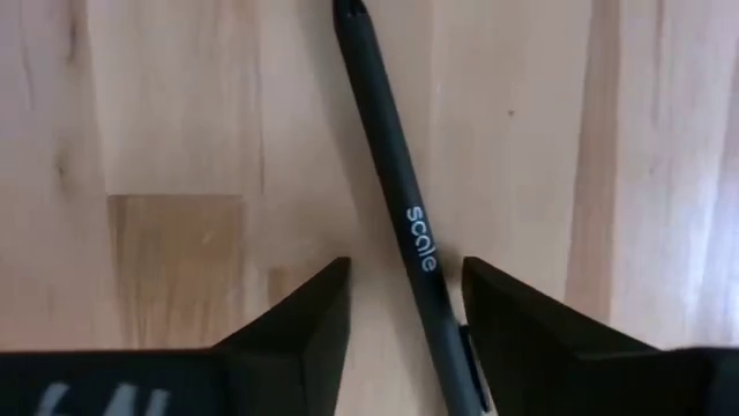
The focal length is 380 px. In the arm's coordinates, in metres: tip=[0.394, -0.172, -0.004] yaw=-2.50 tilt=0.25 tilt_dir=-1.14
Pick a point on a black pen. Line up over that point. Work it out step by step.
Black pen: pixel (393, 173)
Where the gripper would land: (410, 272)
Gap right in the picture ≈ -0.006 m
Gap up in the picture ≈ 0.028 m
Picture right, in the arm's axes = (cos(yaw), sin(yaw)) = (cos(-2.50), sin(-2.50)) = (-0.801, -0.598)
Picture up, in the arm's axes = (-sin(yaw), cos(yaw)) = (0.598, -0.801)
Move = gap right * picture right + gap up * picture up = -0.006 * (-0.801, -0.598) + 0.028 * (0.598, -0.801) = (0.022, -0.019) m
New position = tip + move = (0.394, -0.172) + (0.022, -0.019) = (0.416, -0.191) m
Distance to move = sqrt(0.022^2 + (-0.019)^2) = 0.029 m
Lined up already (within 0.02 m)? 0.029 >= 0.02, so no
